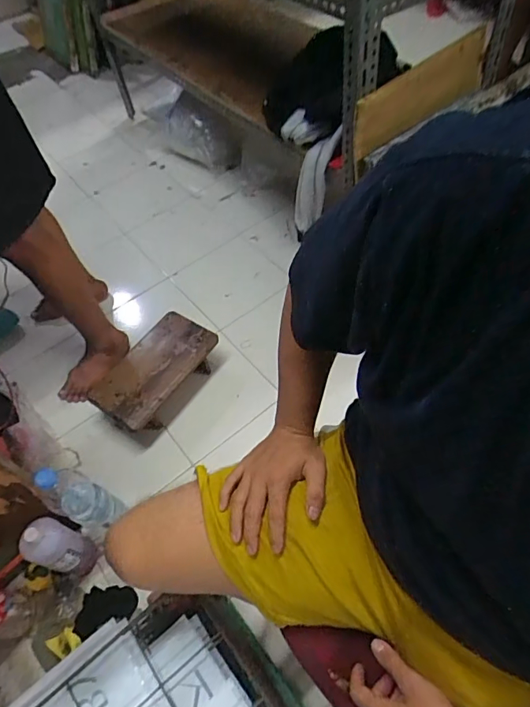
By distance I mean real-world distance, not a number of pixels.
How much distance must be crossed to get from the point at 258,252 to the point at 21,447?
85.8 cm

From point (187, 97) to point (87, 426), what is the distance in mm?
1118

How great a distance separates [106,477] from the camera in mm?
1103

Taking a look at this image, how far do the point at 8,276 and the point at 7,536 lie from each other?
0.817 m

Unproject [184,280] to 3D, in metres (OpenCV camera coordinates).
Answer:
(-0.251, -0.228, 1.450)

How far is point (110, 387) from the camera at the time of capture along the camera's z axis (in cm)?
114.0

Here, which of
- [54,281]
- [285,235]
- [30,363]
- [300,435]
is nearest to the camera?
[300,435]

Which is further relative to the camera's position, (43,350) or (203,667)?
(43,350)

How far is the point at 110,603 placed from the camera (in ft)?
3.280

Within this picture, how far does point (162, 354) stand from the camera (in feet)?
3.966

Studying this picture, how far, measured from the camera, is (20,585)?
98.6cm

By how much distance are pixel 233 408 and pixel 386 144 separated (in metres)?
0.724

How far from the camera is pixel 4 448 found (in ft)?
3.308

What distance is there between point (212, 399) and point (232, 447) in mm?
134

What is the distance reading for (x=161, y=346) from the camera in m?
1.222

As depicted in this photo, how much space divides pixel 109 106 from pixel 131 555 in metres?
1.932

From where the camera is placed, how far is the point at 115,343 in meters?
1.311

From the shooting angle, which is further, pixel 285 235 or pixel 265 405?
pixel 285 235

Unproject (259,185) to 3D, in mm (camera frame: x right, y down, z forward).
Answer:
(-20, -583, 1604)

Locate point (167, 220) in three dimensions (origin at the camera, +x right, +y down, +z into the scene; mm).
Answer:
(-351, -480, 1671)

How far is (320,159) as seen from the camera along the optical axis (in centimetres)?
115.0

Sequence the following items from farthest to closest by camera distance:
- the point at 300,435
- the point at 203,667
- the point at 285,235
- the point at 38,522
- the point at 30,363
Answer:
the point at 285,235 > the point at 30,363 > the point at 38,522 > the point at 203,667 > the point at 300,435

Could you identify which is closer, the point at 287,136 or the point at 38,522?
the point at 38,522
